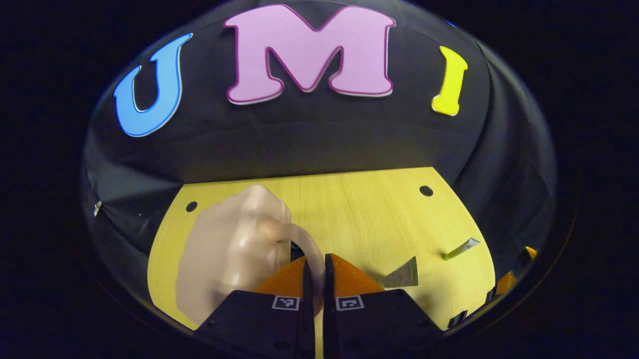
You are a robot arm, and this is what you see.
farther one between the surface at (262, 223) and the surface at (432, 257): The surface at (432, 257).
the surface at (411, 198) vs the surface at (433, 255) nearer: The surface at (433, 255).
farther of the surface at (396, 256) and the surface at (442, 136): The surface at (442, 136).
